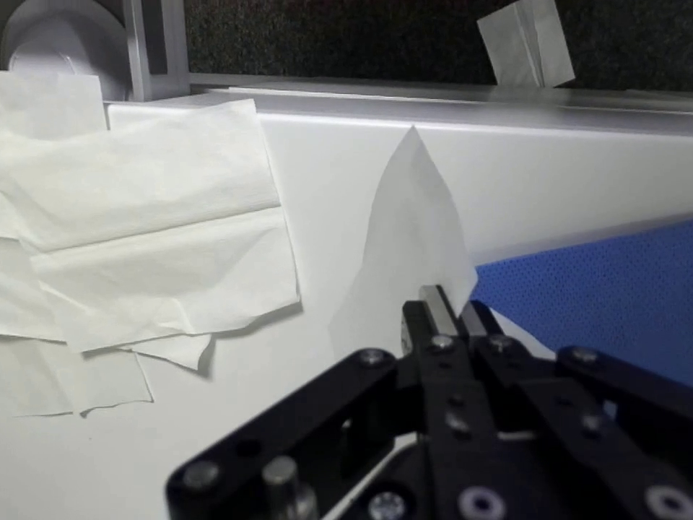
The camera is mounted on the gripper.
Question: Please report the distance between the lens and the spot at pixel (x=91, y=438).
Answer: 444 mm.

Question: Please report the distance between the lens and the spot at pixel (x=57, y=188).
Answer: 353 mm.

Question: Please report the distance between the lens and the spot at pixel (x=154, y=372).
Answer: 404 mm.

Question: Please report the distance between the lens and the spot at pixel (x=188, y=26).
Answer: 1166 mm.

